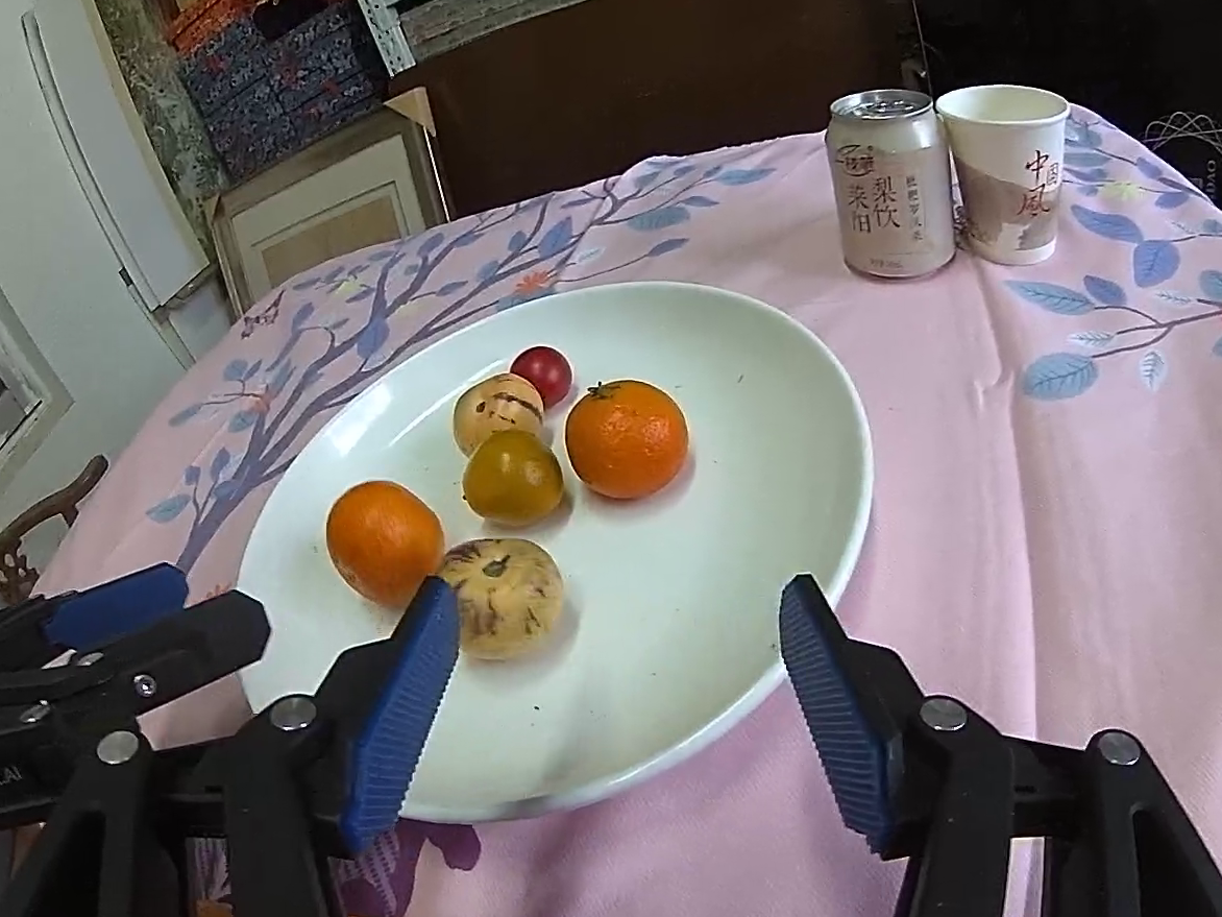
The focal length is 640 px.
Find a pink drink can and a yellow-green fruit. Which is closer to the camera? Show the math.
Pink drink can: at (893, 186), depth ≈ 27.6 cm
Yellow-green fruit: at (512, 475), depth ≈ 23.3 cm
Compare the depths: 23.3 < 27.6
Answer: yellow-green fruit
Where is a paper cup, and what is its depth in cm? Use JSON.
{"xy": [1005, 172], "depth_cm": 25.5}
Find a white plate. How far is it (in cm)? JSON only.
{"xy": [786, 381], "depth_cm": 24.5}
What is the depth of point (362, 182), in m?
1.122
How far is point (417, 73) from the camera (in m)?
1.026
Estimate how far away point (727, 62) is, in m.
0.916
